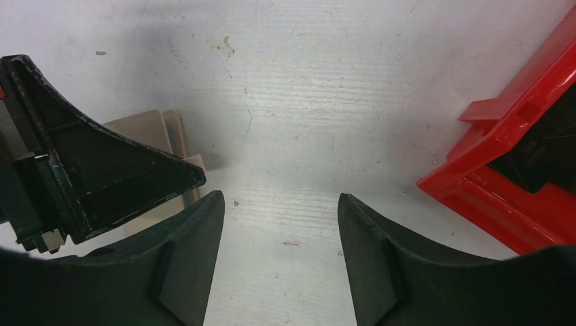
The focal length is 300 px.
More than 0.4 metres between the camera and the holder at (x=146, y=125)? No
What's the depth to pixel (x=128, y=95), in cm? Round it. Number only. 27
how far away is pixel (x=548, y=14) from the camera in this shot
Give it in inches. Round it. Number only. 7
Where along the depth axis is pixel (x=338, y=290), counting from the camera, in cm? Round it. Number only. 24
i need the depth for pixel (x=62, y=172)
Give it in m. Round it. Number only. 0.16
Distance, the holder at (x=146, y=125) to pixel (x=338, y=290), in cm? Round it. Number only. 21
